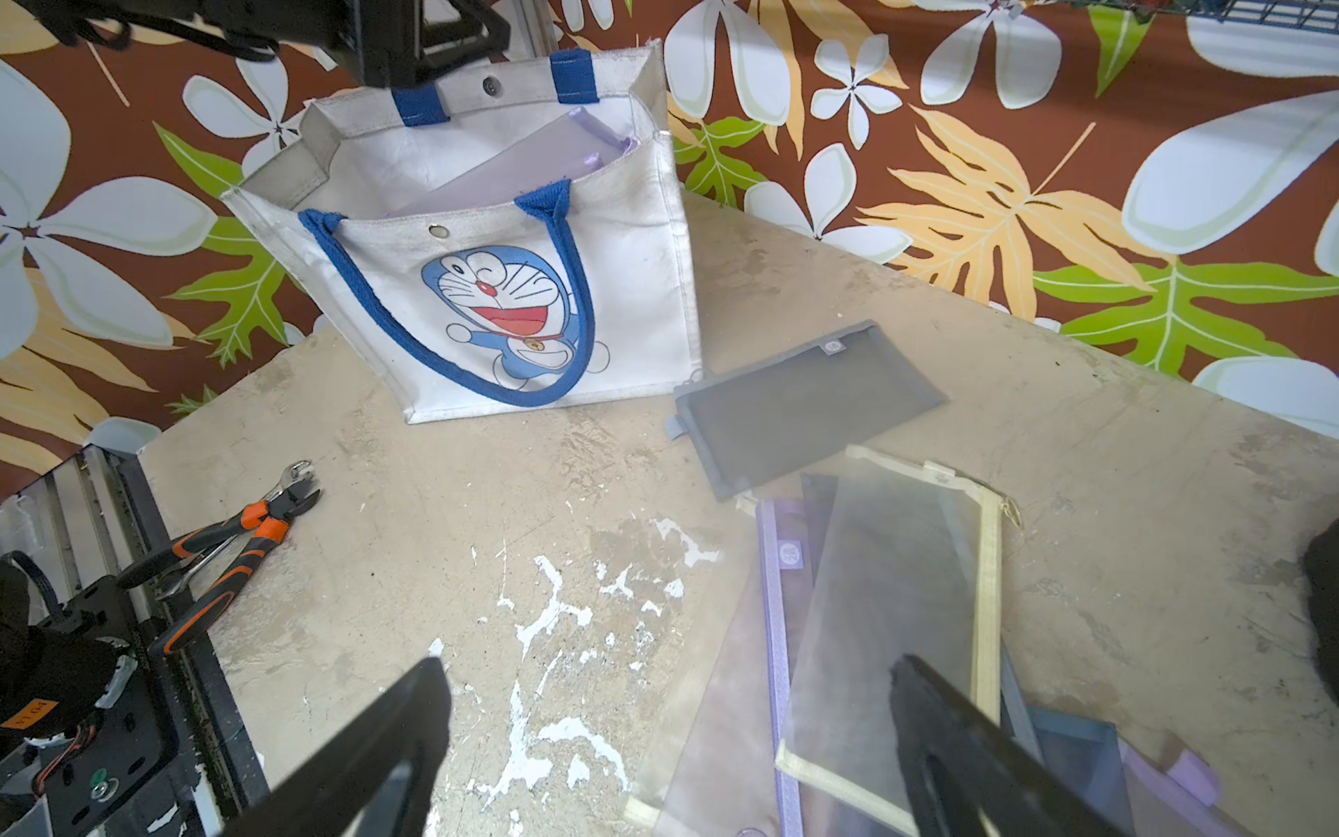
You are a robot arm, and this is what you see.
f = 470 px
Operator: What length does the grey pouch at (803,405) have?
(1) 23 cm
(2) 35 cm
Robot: (1) 23 cm
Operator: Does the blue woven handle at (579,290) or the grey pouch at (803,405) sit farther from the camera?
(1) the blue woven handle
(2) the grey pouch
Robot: (2) the grey pouch
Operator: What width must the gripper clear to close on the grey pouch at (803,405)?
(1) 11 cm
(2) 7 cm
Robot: (1) 11 cm
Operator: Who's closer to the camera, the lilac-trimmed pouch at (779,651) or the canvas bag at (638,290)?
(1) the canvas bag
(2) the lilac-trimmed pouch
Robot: (2) the lilac-trimmed pouch
